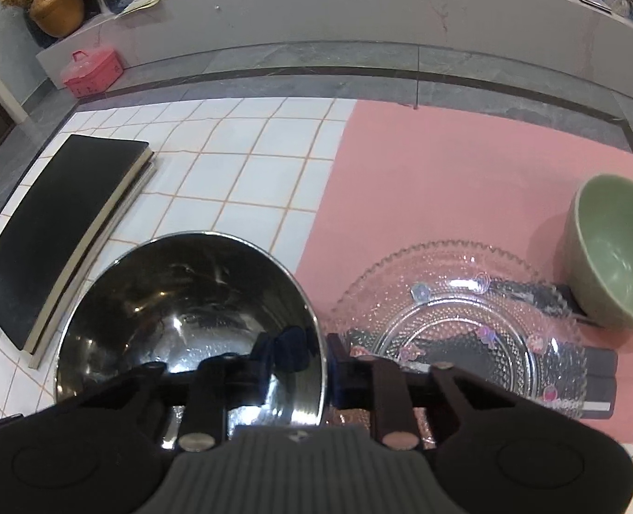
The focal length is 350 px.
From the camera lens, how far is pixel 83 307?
0.14 m

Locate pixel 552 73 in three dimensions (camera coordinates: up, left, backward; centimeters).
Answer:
(65.3, -85.4, -90.1)

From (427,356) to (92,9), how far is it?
2161mm

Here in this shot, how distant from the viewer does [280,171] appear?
0.26 m

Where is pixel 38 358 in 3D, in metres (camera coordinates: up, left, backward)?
(-0.082, 0.222, -0.204)

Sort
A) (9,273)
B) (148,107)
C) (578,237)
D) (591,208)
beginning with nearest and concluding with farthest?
(578,237)
(591,208)
(9,273)
(148,107)

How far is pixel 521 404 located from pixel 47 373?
29.9cm

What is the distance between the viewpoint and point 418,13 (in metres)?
0.92

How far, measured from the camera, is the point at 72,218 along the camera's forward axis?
244 mm

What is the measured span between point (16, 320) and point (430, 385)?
299 mm

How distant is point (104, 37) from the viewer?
3.888ft

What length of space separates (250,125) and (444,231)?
192 mm

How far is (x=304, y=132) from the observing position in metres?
0.28

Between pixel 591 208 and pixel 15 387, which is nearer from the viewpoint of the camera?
pixel 591 208

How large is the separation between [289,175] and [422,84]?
87.6cm

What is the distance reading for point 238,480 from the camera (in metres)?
0.04

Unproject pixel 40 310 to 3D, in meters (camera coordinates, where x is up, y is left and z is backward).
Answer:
(-0.042, 0.213, -0.204)

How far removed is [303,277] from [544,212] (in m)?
0.18

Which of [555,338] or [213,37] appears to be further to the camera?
[213,37]

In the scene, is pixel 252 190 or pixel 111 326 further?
pixel 252 190

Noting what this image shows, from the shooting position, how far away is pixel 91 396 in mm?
67

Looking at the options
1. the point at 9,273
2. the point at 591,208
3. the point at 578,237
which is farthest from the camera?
the point at 9,273

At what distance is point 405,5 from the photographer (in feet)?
2.99
